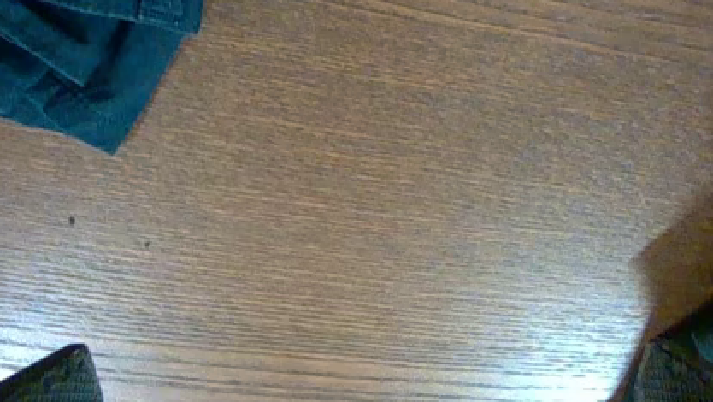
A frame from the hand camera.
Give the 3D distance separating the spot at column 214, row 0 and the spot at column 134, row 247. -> 0.100 m
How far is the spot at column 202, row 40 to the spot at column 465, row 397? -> 0.179 m
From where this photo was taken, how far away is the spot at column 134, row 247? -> 0.221 m
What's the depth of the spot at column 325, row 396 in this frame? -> 0.239 m
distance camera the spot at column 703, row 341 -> 0.226 m
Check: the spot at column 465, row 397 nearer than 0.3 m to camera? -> yes
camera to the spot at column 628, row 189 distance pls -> 0.213 m
